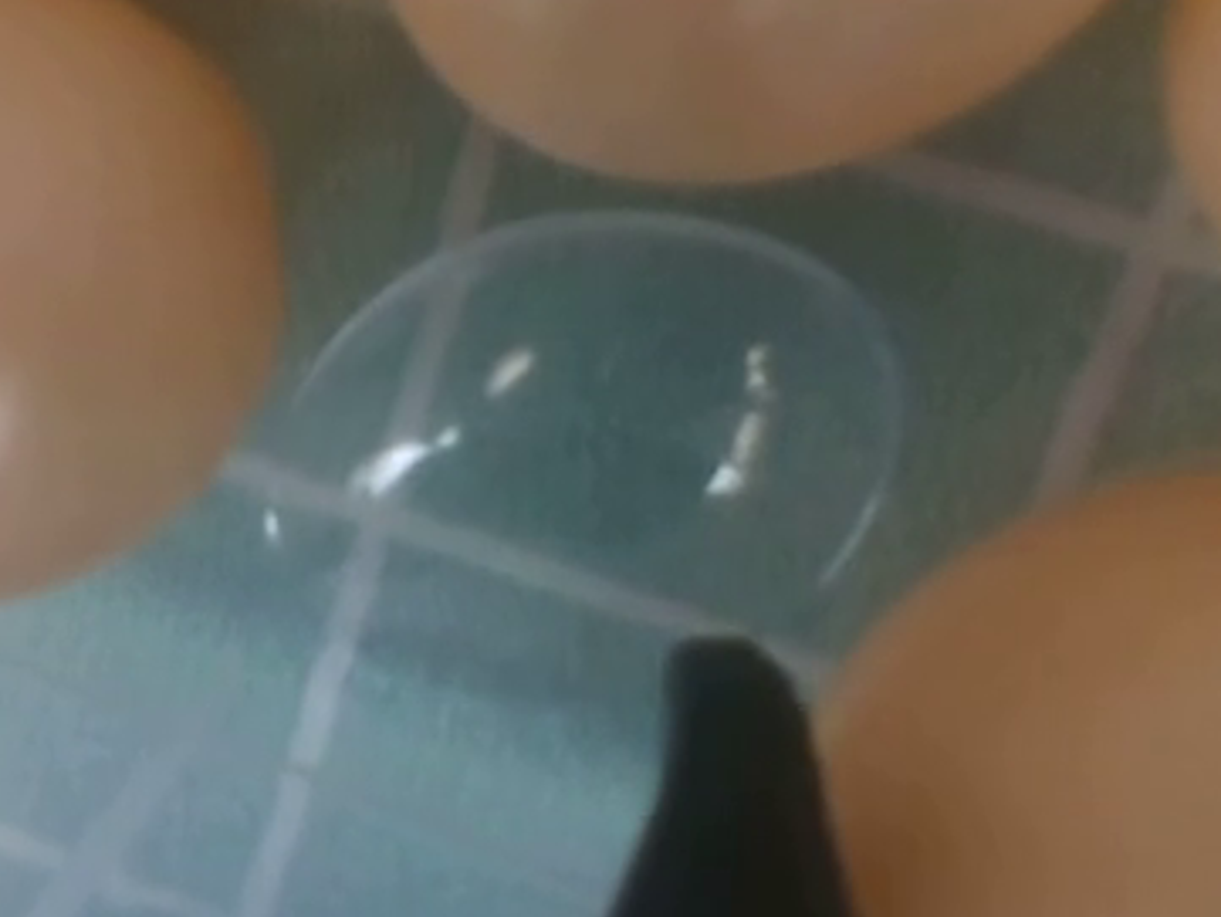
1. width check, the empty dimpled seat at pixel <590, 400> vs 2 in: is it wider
Nope.
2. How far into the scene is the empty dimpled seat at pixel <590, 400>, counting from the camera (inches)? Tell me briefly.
About 6.1 in from the camera.
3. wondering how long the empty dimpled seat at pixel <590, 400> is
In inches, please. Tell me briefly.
Probably 1.7 in.
